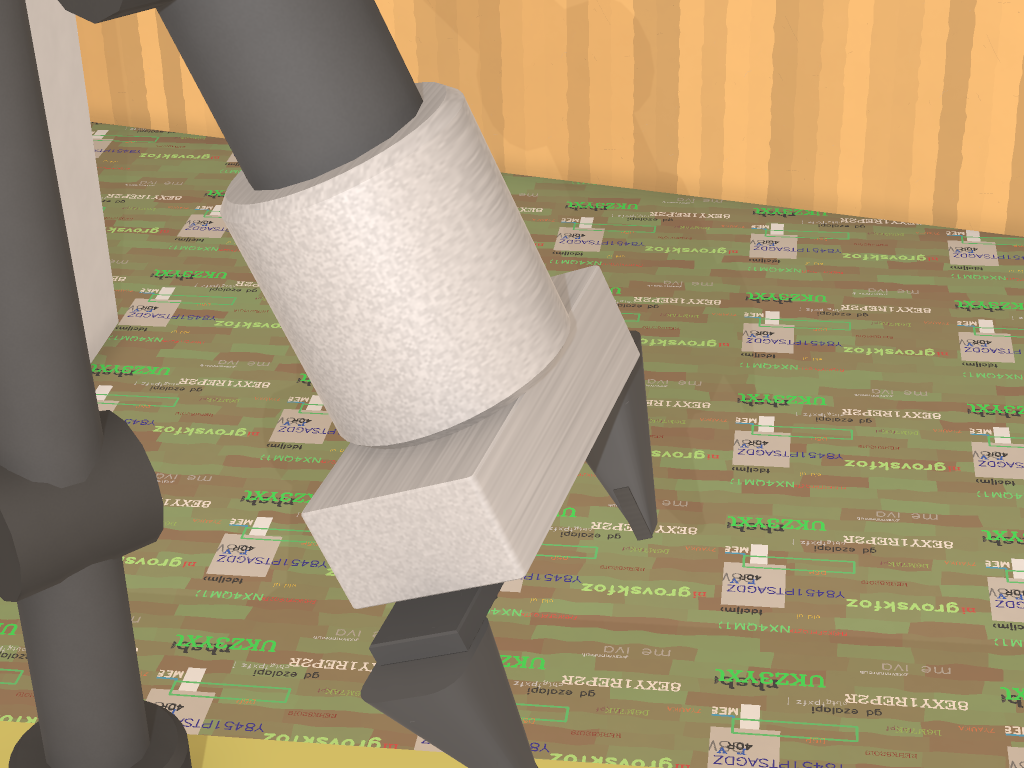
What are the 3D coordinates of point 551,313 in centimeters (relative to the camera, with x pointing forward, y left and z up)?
(46.0, -0.9, 1.6)

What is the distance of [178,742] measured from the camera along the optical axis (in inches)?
33.16

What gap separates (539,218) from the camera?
10.213 feet

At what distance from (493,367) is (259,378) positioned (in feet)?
7.43

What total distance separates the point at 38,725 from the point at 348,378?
46.3 cm

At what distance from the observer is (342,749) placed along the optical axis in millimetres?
888

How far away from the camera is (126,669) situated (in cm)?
80.9

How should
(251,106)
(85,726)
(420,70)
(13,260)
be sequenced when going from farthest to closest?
(420,70)
(85,726)
(13,260)
(251,106)

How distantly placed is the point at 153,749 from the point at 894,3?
2301mm

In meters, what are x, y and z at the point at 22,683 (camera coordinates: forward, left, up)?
(2.117, 0.524, -0.320)

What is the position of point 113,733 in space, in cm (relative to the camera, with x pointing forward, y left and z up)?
(81.5, 16.4, -14.4)

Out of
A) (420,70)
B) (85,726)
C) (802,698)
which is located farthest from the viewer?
(420,70)

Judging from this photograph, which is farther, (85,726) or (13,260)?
(85,726)

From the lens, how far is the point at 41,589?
2.515 ft

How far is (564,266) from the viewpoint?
296.1 cm

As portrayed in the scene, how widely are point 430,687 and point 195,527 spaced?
198.0 centimetres

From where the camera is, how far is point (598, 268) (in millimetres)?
504

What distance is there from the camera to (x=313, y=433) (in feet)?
8.38

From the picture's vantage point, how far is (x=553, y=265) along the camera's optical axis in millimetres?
2965

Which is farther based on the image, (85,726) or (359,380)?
(85,726)

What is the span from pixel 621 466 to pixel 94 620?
1.062 feet
